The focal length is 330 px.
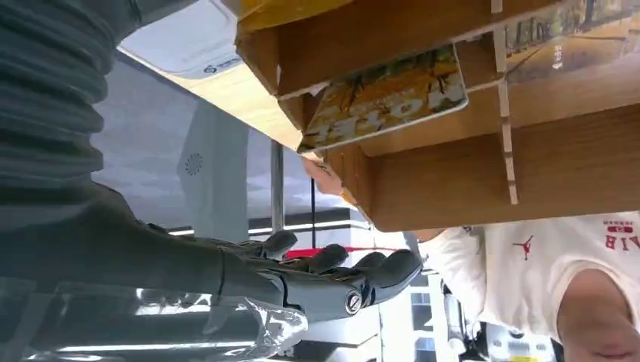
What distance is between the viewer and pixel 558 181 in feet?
0.675

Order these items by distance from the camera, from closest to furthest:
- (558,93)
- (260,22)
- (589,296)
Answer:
(260,22) < (558,93) < (589,296)

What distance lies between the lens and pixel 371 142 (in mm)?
251

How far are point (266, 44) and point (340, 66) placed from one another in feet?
0.132

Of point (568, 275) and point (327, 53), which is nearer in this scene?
point (327, 53)

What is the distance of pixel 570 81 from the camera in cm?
19.0

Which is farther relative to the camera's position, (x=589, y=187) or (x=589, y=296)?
(x=589, y=296)

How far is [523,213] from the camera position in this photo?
0.691 ft

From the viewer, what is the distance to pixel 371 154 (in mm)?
266

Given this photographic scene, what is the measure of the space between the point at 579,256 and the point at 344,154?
0.747 m

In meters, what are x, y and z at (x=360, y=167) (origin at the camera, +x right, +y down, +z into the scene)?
(0.030, -0.012, 0.251)

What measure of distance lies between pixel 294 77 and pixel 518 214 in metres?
0.168

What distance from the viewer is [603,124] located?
0.668 feet

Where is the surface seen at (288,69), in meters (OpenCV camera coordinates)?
(-0.016, -0.056, 0.160)

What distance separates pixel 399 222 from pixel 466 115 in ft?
0.292

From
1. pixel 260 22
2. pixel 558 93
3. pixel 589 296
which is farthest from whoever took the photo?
pixel 589 296

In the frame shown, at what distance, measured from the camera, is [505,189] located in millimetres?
219

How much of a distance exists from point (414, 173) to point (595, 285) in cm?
69.5

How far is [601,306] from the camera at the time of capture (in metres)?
0.655

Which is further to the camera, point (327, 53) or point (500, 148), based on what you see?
point (500, 148)

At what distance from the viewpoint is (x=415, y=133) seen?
23.8 cm

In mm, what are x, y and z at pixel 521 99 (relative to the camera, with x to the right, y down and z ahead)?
(127, -53, 205)

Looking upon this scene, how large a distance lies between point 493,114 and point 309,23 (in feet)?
0.442
